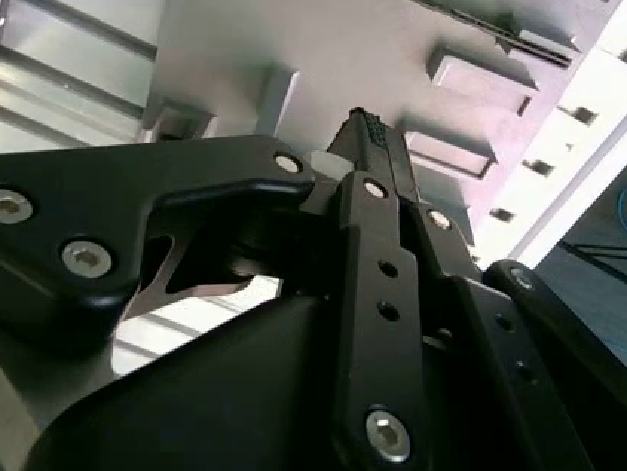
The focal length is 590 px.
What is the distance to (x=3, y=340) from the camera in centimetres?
7.5

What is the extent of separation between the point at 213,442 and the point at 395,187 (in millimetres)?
82

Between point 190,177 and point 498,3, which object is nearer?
point 190,177

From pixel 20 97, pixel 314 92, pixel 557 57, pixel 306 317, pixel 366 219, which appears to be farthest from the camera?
pixel 20 97

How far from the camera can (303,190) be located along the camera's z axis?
0.376ft

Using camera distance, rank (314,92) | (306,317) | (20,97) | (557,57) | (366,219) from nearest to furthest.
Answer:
(306,317)
(366,219)
(557,57)
(314,92)
(20,97)

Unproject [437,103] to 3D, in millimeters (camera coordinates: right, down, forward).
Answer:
(69, -74, 323)

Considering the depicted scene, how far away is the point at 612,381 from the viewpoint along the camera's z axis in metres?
0.102

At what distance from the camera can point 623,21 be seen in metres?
0.295

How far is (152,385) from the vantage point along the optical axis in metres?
0.069

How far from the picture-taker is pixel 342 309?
0.278ft

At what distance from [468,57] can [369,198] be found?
0.218m

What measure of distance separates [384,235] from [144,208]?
0.043m

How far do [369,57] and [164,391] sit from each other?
10.68 inches

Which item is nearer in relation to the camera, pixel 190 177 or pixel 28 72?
pixel 190 177

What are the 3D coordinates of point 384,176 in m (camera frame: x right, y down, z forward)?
(0.017, -0.014, 0.139)

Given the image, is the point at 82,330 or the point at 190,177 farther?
the point at 190,177

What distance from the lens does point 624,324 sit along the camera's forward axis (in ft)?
5.122

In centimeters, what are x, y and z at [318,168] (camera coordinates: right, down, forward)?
(0.1, -1.5, 13.3)

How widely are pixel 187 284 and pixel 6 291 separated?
0.137 feet

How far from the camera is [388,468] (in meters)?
0.064

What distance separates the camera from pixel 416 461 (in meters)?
0.067

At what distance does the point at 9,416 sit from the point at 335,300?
0.149 feet
